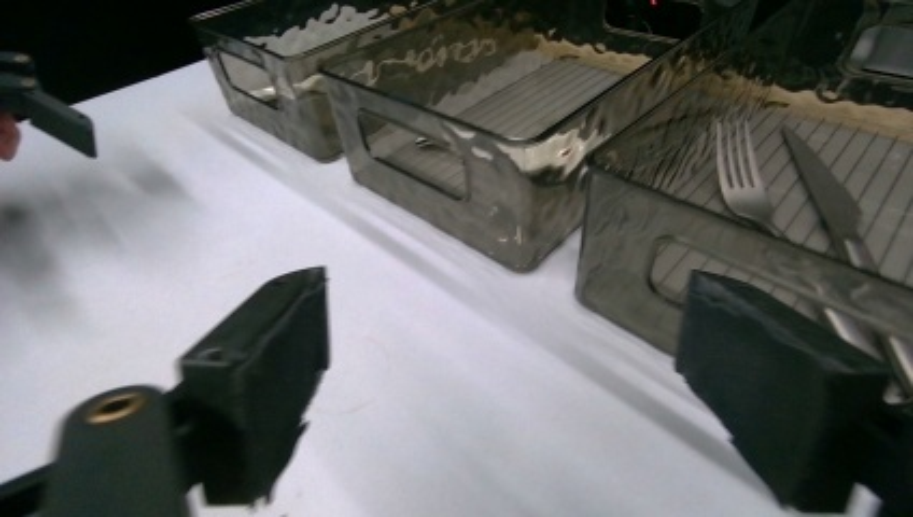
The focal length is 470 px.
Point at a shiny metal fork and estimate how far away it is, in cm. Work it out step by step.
Pixel: (743, 188)
Opposite edges: (722, 187), (759, 175)
Span in the image = sqrt((759 - 722)**2 + (187 - 175)**2) = 39 px
Physical span ~ 2.3 cm
Depth = focal length * physical span / span in the image = 470 * 2.3 / 39 = 27.7 cm
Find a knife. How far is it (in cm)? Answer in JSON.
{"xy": [834, 203], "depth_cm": 25.2}
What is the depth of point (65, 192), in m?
0.34
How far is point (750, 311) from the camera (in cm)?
7.7
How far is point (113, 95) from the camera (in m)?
0.47
